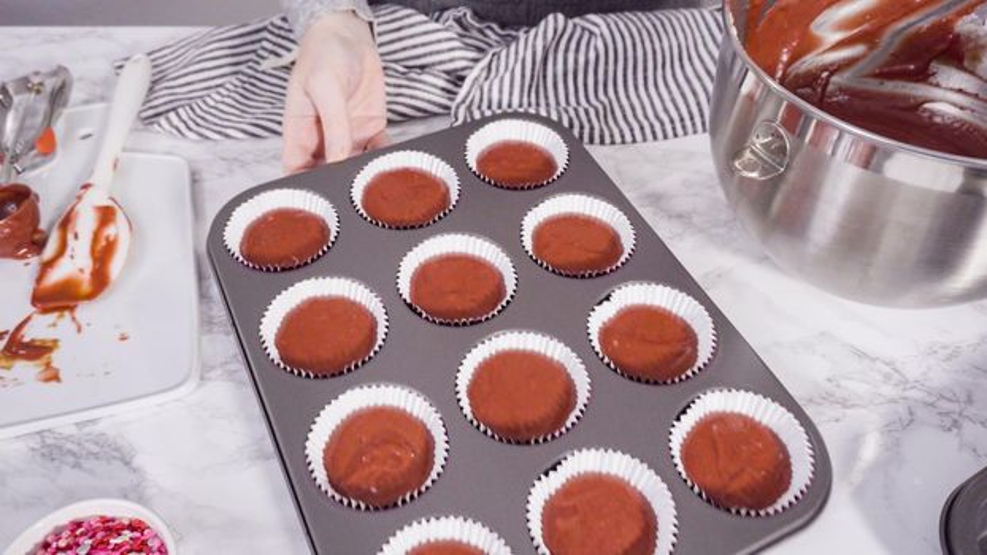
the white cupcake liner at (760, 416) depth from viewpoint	55 centimetres.
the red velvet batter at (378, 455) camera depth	54 centimetres.
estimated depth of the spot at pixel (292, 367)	57 centimetres.
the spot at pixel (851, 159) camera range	50 centimetres.
